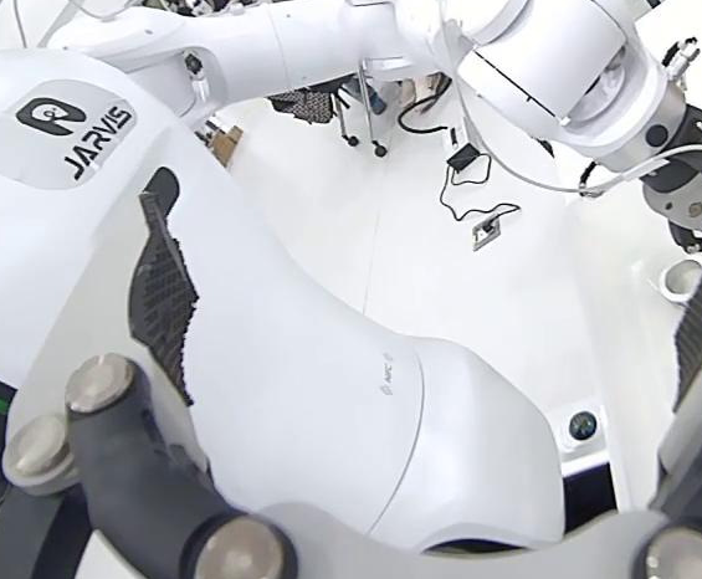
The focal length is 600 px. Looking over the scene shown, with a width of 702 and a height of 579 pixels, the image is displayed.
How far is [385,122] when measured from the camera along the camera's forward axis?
127.17 inches

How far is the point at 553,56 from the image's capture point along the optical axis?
314 millimetres

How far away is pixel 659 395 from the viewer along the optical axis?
0.471m

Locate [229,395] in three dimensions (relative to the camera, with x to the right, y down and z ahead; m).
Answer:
(-0.078, 0.065, 0.423)

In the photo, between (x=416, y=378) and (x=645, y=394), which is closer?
(x=645, y=394)

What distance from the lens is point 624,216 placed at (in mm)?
595

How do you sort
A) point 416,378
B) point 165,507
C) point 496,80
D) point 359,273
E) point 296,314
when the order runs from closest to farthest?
point 165,507 < point 496,80 < point 296,314 < point 416,378 < point 359,273

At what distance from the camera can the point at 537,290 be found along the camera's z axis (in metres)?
1.792

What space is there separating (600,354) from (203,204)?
0.365 m

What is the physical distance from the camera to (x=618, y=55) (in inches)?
12.84

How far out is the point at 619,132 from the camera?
34.0 cm

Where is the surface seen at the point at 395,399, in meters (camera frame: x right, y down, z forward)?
(0.033, 0.088, 0.511)

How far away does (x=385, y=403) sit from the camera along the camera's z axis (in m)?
0.502

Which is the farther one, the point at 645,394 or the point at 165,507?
the point at 645,394

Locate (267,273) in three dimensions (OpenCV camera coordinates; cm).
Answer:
(-6.4, -1.3, 47.3)

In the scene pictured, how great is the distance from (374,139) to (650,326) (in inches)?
103.57

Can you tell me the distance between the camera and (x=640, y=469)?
0.457 meters

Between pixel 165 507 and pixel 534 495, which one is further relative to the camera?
pixel 534 495

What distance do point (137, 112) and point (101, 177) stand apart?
0.065 meters

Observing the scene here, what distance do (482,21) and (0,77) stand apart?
0.288m

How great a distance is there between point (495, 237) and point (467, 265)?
0.469ft

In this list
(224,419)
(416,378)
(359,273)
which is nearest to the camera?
(224,419)

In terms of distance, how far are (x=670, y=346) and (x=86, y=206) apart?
43.9 centimetres
